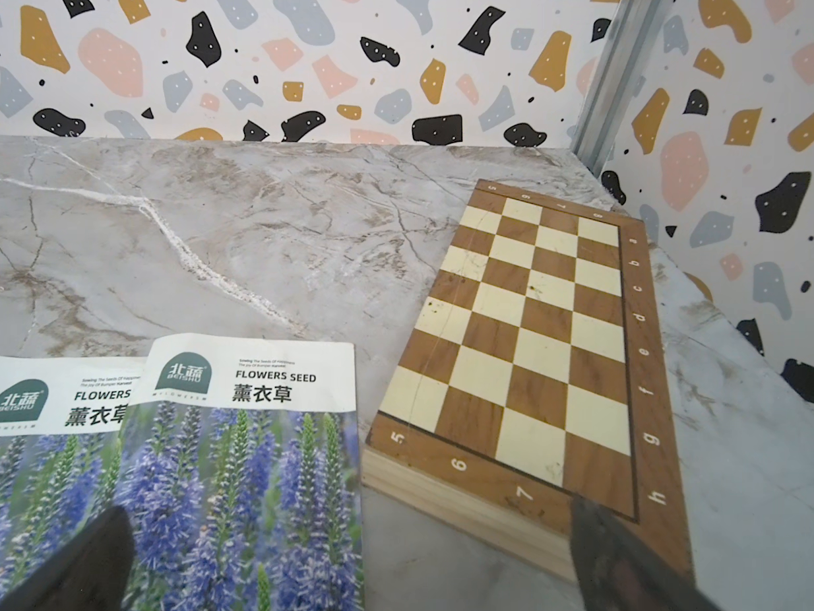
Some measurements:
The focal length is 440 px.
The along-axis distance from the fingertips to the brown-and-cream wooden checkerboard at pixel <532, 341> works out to 12.7 cm.
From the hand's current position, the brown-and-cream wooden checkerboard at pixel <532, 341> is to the right.
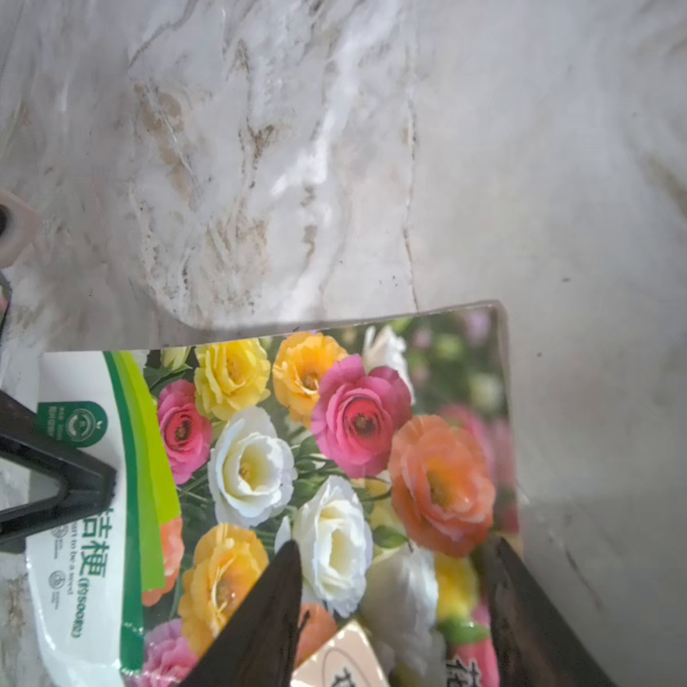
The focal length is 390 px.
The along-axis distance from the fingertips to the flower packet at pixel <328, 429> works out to 3.1 cm.
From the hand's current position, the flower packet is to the left.
